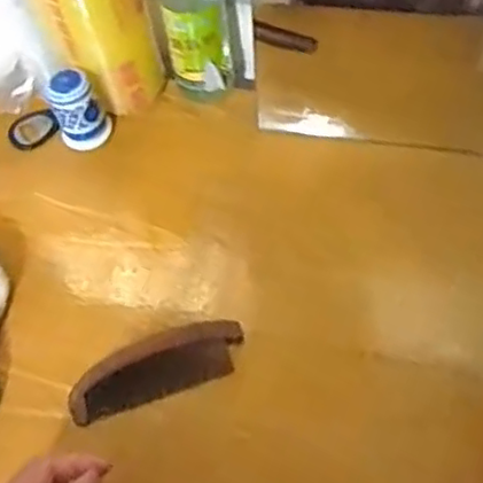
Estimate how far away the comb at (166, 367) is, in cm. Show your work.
Edge pixels: (68, 400), (244, 337)
Actual span ≈ 16.1 cm
Span in pixels = √((244 − 68)² + (400 − 337)²) = 187 px
Focal length ≈ 710 px
Depth = focal length × actual span / span in pixels = 710 × 16.1 / 187 = 61.1 cm
